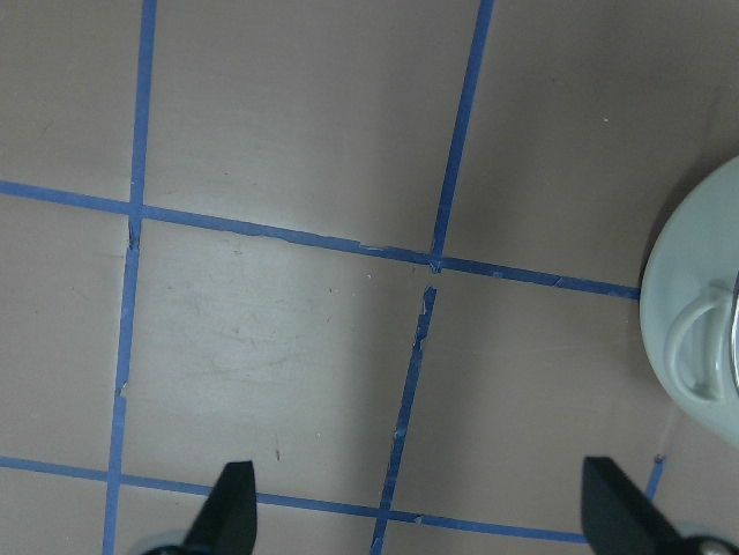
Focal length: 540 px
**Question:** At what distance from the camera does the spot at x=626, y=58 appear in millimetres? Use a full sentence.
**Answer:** The distance from the camera to the spot at x=626, y=58 comes out to 402 mm.

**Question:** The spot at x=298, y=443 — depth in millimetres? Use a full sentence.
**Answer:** The distance from the camera to the spot at x=298, y=443 is 468 mm.

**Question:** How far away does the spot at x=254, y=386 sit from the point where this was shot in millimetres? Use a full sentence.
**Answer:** The depth at the spot at x=254, y=386 is 454 mm.

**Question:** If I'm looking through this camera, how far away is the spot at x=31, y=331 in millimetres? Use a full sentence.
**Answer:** Relative to the camera, the spot at x=31, y=331 sits at a depth of 436 mm.

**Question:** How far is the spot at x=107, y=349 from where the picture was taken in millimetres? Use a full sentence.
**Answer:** The spot at x=107, y=349 sits 442 mm from the camera.

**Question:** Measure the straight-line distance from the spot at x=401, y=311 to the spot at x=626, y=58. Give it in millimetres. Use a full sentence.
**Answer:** The segment joining the spot at x=401, y=311 and the spot at x=626, y=58 has a length of 258 mm.

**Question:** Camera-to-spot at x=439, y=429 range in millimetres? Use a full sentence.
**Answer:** From where the picture was taken, the spot at x=439, y=429 is about 469 mm away.

